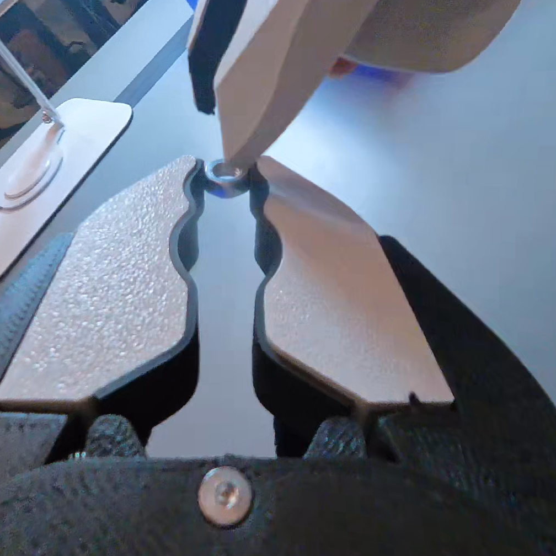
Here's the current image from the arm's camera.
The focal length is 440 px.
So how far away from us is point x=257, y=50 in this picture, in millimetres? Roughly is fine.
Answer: The depth is 83 mm.
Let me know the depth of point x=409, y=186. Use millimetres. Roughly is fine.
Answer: Maybe 253 mm.
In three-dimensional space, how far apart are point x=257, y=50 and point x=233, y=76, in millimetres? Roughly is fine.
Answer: That's roughly 10 mm.
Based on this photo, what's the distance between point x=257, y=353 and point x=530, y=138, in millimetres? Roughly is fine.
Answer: 225 mm
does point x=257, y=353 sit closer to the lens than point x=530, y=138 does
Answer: Yes.
